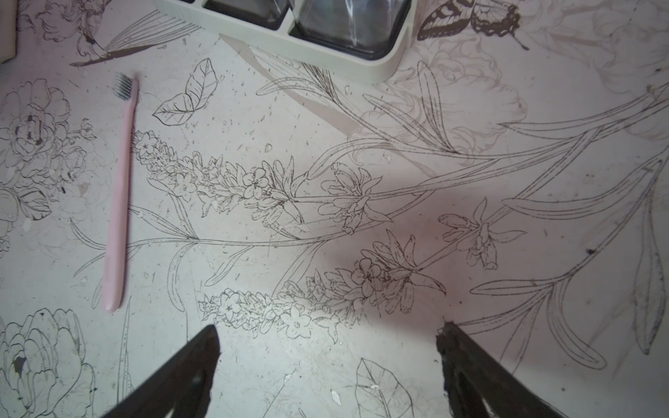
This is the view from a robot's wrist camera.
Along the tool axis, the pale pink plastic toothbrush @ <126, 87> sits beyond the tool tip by 15.4 cm.
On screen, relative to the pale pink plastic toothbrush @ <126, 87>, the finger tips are lower.
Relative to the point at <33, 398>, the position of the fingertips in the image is higher.
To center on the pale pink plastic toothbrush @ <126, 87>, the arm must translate left.
